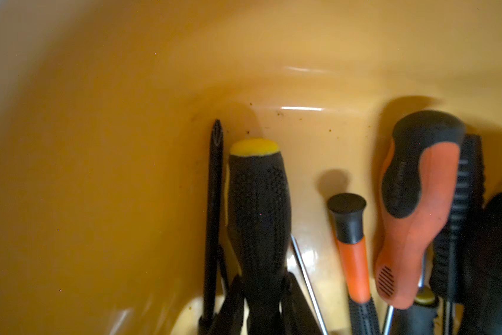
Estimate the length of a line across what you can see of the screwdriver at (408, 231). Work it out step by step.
Actual size ≈ 8.3 cm
Endpoints: (395, 307), (430, 110)
Size in the image = √((430 - 395)² + (307 - 110)²) = 200 px
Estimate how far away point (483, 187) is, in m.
0.082
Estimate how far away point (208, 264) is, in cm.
8.5
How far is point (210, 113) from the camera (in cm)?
7.8
